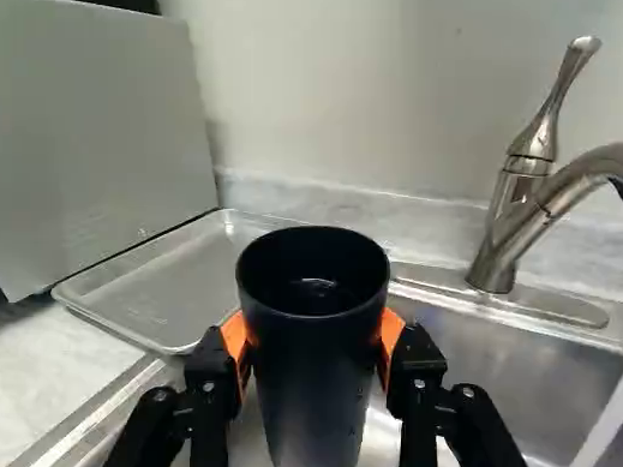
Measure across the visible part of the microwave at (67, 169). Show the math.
Actual size ≈ 30.9 cm
Edge pixels: (67, 0), (67, 276)
Size in the image = 276 − 0 = 276 px
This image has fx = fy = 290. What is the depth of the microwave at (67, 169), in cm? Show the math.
Depth = focal length × actual size / size in the image = 290 × 30.9 / 276 = 32.5 cm
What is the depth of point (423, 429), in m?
0.104
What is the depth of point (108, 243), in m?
0.399
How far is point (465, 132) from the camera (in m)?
0.402
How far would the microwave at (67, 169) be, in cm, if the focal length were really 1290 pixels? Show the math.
Depth = focal length × actual size / size in the image = 1290 × 30.9 / 276 = 144.4 cm
